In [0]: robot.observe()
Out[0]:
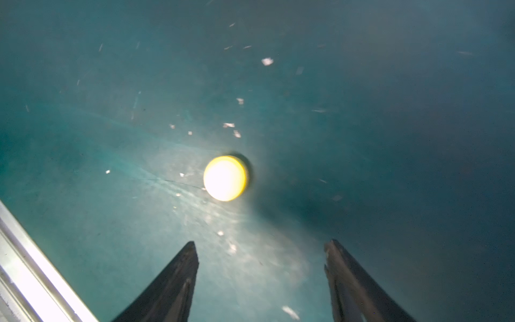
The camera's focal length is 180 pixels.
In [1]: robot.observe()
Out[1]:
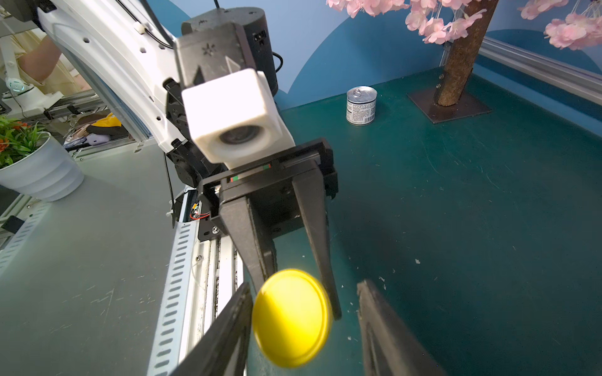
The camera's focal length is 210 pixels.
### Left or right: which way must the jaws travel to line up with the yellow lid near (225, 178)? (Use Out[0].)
left

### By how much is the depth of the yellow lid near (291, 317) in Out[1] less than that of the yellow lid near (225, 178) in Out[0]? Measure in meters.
0.055 m

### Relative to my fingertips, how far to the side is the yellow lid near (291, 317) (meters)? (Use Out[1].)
left by 0.005 m

